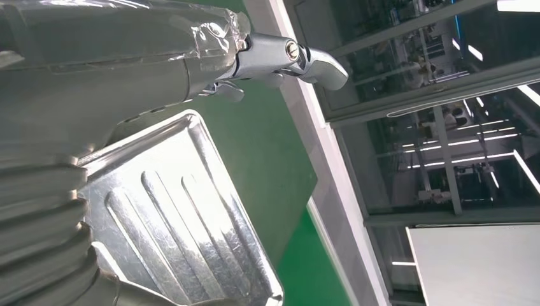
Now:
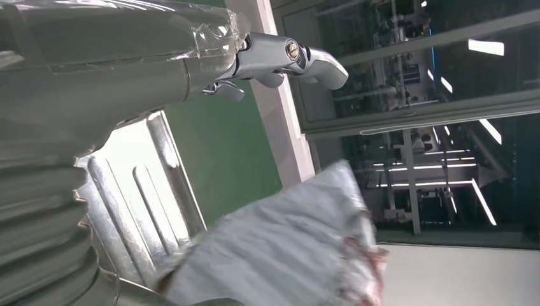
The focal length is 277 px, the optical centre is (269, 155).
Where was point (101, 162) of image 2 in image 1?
[151, 174]
